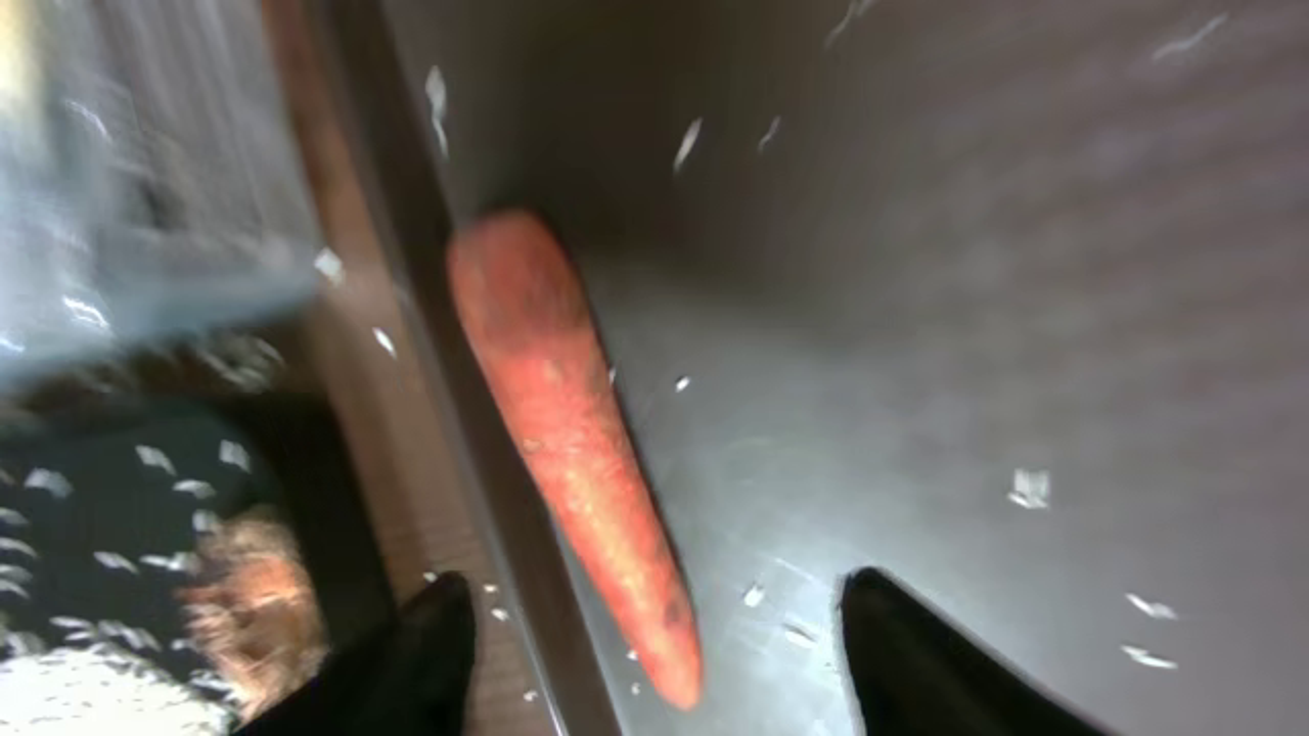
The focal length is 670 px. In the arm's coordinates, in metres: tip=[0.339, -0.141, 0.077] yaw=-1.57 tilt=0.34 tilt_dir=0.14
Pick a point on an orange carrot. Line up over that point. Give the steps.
Orange carrot: at (520, 299)
Spot straight below the gripper: (670, 461)
Offset right in the image: about -0.032 m
Offset up in the image: about 0.042 m
Image right, in the arm's axes = (cos(yaw), sin(yaw)) = (cos(-1.57), sin(-1.57)) = (0.001, -1.000)
Image up, in the arm's axes = (-sin(yaw), cos(yaw)) = (1.000, 0.001)
Move = offset right * image right + offset up * image up = -0.032 * (0.001, -1.000) + 0.042 * (1.000, 0.001) = (0.042, 0.032) m
New position = tip + move = (0.339, -0.141) + (0.042, 0.032) = (0.381, -0.109) m
Length of the move = sqrt(0.042^2 + 0.032^2) = 0.053 m
Lined up before moving (within 0.02 m)? 0.053 >= 0.02, so no
